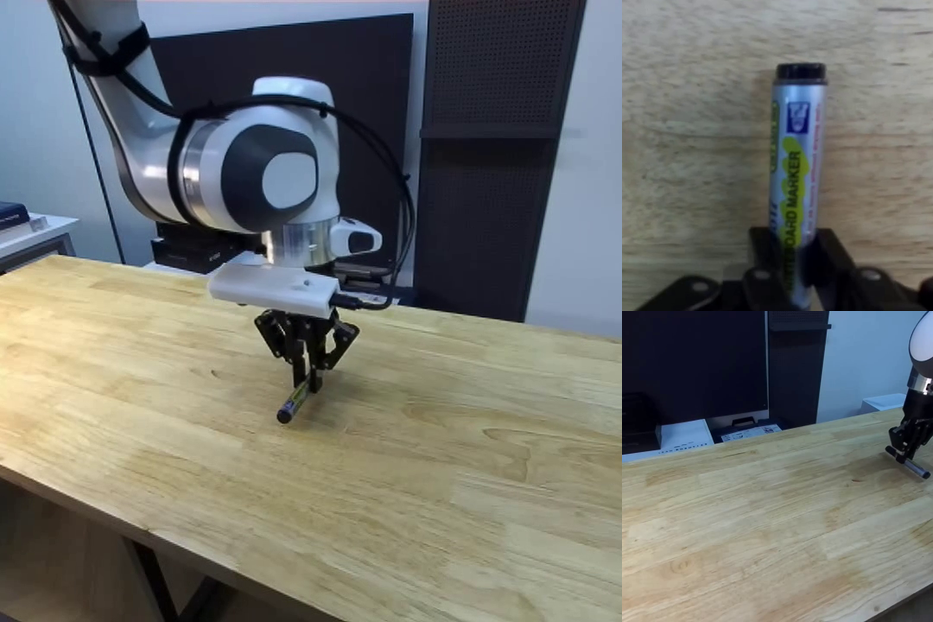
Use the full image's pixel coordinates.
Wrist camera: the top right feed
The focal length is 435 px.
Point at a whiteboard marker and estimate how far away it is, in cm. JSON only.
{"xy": [793, 187], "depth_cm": 15.0}
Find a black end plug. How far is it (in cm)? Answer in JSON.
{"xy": [801, 72], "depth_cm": 13.8}
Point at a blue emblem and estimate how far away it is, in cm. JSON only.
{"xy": [798, 117], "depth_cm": 14.2}
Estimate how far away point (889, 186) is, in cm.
17.6
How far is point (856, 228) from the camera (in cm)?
18.1
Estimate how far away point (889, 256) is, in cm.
18.5
